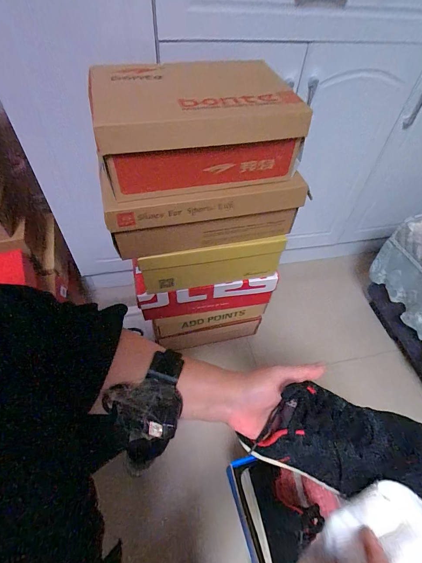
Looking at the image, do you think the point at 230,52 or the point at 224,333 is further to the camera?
the point at 224,333

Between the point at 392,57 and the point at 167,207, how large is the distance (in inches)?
24.22

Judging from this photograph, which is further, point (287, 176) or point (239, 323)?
point (239, 323)

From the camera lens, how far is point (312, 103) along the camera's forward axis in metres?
0.693

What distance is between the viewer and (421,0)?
57.4 centimetres

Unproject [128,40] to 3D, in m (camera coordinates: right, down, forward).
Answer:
(-0.181, -0.531, 0.670)

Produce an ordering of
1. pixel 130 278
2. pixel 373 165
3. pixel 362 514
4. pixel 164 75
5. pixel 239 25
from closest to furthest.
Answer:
pixel 362 514
pixel 164 75
pixel 239 25
pixel 373 165
pixel 130 278

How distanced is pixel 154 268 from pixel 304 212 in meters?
0.624

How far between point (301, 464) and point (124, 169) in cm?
43.8

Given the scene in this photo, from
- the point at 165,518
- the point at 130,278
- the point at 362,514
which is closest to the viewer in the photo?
the point at 362,514

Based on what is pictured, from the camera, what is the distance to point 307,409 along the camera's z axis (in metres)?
0.342

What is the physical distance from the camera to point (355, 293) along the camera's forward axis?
3.510ft

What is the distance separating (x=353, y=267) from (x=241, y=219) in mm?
772

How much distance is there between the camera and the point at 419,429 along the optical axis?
1.052 ft

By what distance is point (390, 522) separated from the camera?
28.9 cm

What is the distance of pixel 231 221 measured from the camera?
1.776ft

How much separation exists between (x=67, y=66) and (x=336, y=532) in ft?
3.125

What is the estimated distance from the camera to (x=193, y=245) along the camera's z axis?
22.67 inches

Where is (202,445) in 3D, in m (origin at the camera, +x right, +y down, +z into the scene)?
(-0.024, 0.456, 0.847)

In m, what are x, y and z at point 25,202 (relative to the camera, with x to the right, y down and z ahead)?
(-0.492, -0.209, 0.814)

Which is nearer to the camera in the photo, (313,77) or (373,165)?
(313,77)

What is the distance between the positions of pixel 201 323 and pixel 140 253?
360mm

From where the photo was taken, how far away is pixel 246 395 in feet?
1.144
